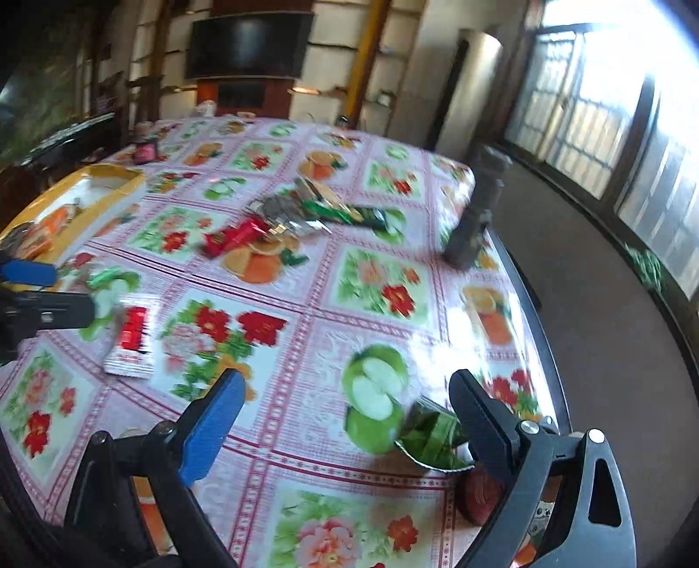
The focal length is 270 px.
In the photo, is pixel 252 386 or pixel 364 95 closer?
pixel 252 386

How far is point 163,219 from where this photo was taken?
0.889 feet

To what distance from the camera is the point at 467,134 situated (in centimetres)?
163.1

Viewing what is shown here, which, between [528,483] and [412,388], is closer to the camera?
[528,483]

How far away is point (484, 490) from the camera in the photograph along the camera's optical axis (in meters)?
0.111

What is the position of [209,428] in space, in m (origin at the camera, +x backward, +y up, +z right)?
(-0.076, -0.046, -0.047)

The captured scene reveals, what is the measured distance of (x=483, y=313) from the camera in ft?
0.872

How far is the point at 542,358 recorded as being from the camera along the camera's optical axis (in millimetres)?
228

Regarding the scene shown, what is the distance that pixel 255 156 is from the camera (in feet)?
1.383

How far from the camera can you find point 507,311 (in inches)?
10.73

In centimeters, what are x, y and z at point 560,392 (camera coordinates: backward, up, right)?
(-19.9, -10.0, 22.1)

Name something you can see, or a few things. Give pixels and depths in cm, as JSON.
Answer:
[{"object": "green wrapped snack", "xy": [433, 439], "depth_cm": 13.3}]

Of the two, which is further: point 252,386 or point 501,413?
point 252,386

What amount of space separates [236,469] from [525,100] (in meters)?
2.431

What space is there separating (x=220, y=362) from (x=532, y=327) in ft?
1.042

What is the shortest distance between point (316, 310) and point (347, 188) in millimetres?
243

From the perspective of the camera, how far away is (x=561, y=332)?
811 mm

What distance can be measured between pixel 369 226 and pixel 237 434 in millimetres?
281
